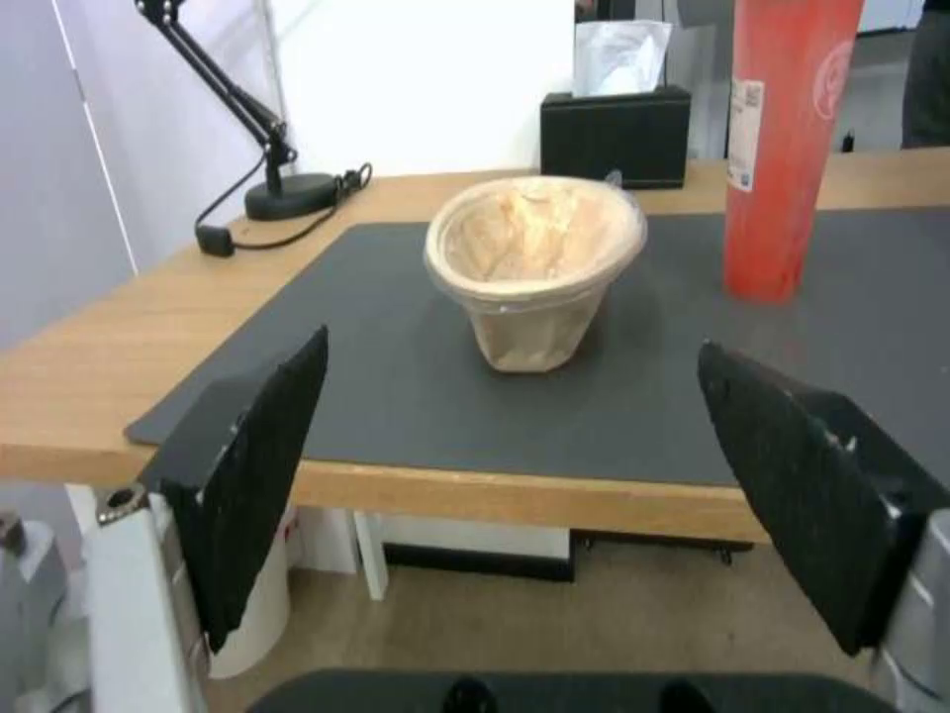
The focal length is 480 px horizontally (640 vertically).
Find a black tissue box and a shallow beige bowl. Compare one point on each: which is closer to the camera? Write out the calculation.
Black tissue box: at (634, 135), depth ~ 63.6 cm
Shallow beige bowl: at (525, 251), depth ~ 40.5 cm
Comparison: 40.5 < 63.6
Closer: shallow beige bowl
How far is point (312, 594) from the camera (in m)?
1.138
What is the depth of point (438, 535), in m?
1.163
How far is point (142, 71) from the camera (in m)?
0.901
